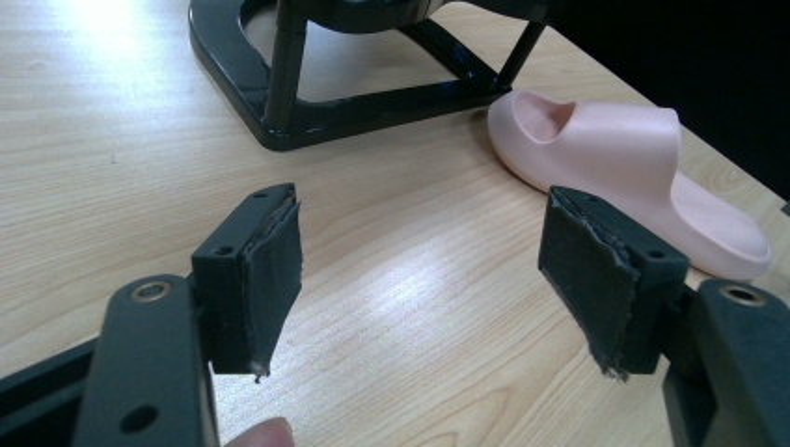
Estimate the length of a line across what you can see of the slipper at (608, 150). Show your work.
True span ~ 24.4 cm
Endpoints: (501, 97), (755, 224)
Span in the image = sqrt((755 - 501)**2 + (224 - 97)**2) = 284 px
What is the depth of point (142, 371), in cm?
5.5
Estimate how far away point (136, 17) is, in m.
0.298
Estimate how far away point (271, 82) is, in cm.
23.3
